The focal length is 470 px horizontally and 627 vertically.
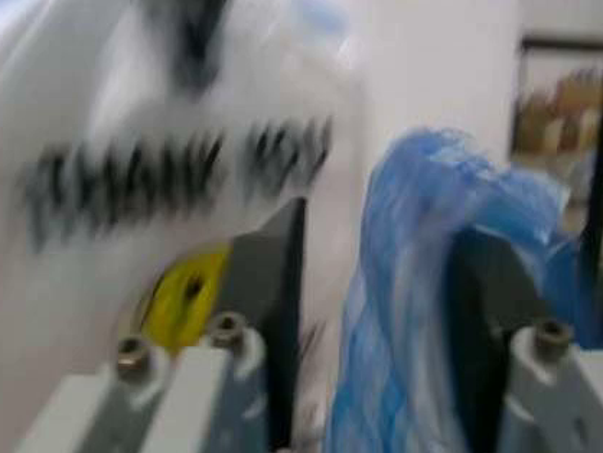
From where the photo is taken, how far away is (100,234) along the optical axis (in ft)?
1.070

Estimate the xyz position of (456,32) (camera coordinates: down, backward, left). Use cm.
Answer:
(-17.7, -56.1, -18.9)

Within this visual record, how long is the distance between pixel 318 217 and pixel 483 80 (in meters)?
0.315

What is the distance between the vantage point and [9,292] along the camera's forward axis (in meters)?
0.291

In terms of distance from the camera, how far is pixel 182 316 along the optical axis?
37.8 centimetres

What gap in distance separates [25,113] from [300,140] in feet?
0.696

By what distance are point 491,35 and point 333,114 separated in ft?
0.981

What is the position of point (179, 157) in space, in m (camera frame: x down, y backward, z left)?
(-0.038, -0.353, 0.090)

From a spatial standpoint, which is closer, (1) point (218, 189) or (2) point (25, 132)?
(2) point (25, 132)

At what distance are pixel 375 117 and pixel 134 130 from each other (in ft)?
0.877

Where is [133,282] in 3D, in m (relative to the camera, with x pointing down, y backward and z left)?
(0.030, -0.347, 0.122)

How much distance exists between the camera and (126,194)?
33.4 centimetres

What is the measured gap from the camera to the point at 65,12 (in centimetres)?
29.3

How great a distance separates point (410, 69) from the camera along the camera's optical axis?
52.7 cm

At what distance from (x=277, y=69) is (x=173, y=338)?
18.4cm

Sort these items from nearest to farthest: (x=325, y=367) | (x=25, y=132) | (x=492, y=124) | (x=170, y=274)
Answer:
(x=25, y=132), (x=170, y=274), (x=325, y=367), (x=492, y=124)

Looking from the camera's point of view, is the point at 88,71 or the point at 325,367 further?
the point at 325,367

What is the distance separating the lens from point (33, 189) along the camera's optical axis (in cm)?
29.4

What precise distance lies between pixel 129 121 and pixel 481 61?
0.459 m

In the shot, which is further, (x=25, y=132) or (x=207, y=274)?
(x=207, y=274)

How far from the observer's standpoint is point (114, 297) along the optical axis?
339 mm

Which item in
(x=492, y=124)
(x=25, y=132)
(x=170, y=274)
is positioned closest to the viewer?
(x=25, y=132)

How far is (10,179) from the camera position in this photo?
284 mm
